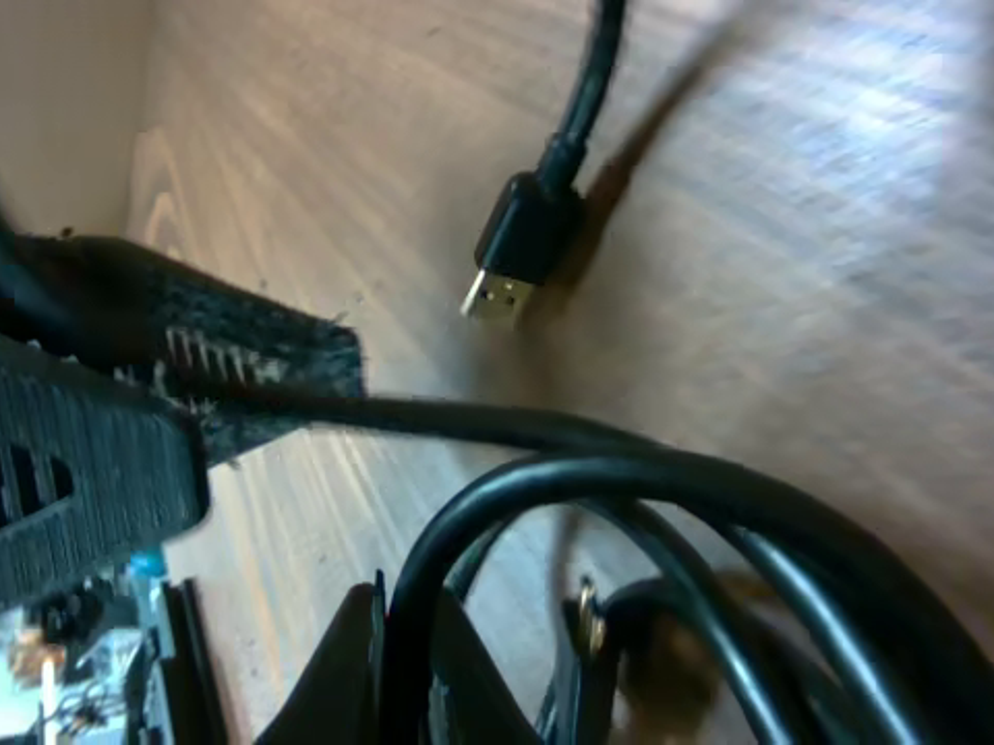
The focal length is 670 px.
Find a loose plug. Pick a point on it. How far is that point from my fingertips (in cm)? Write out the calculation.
Where the fingertips would meet: at (404, 617), depth ≈ 9.5 cm
Loose plug: at (514, 247), depth ≈ 13.0 cm
Forward = object depth − fingertip depth = 13.0 − 9.5 = 3.5 cm
Right of the fingertips ≈ 2.1 cm
Down from the fingertips ≈ -5.9 cm
Distance = √(forward² + right² + down²) = √(3.5² + 2.1² + (-5.9)²) = 7.2 cm
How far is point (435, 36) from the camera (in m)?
0.176
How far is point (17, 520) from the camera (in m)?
0.076
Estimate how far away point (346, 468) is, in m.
0.220
